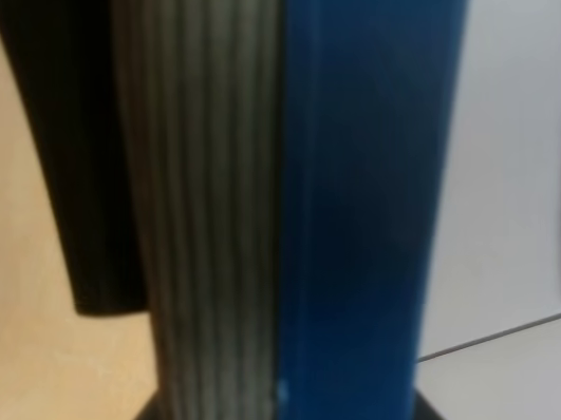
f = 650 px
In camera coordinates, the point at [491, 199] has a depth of 0.500 m.
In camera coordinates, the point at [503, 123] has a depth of 0.479 m.
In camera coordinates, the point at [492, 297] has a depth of 0.523 m.
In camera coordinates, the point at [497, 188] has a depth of 0.496 m.
